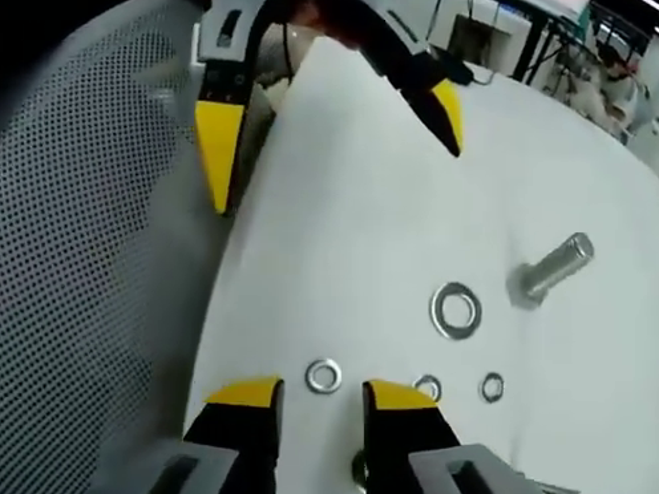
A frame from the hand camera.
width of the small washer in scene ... 20 mm
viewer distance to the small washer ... 140 mm
